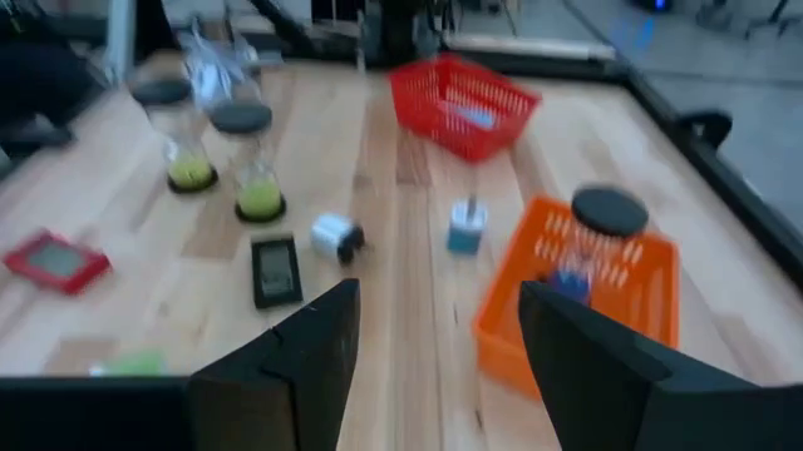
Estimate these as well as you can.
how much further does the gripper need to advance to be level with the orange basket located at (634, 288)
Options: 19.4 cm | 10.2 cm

19.4 cm

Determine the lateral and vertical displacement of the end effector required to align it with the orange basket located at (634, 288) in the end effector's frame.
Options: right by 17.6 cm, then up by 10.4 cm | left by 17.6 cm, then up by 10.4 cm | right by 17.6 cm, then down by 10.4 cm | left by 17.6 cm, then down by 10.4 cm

right by 17.6 cm, then down by 10.4 cm

